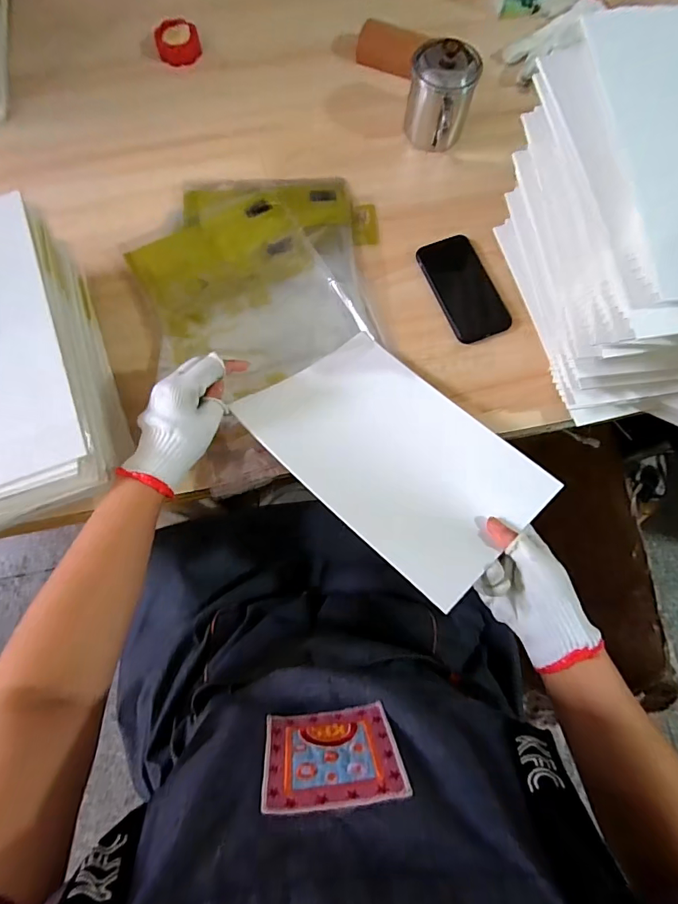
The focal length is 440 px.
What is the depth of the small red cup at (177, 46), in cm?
66.0
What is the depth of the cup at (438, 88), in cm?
59.3
